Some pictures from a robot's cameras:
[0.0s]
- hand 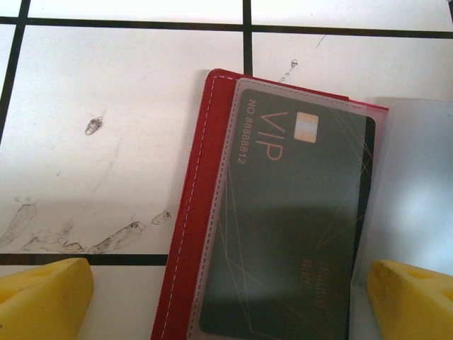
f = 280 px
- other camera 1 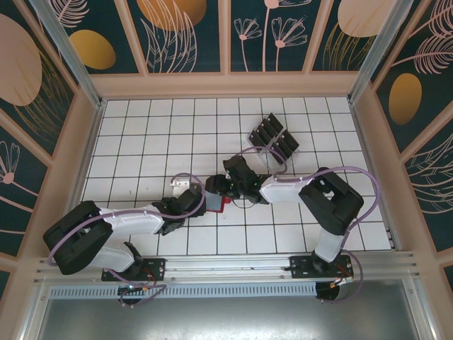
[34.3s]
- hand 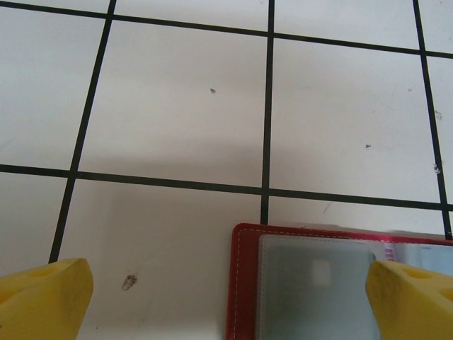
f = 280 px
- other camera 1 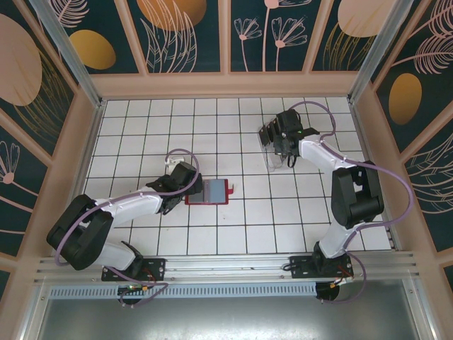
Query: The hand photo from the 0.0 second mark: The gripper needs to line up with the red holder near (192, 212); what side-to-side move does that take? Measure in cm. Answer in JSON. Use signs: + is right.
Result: {"right_cm": -1.3}
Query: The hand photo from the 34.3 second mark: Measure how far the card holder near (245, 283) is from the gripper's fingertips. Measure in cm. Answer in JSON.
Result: {"answer_cm": 4.6}
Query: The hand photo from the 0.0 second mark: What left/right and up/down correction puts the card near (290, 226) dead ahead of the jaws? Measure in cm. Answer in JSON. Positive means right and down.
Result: {"right_cm": 2.1, "down_cm": -1.2}
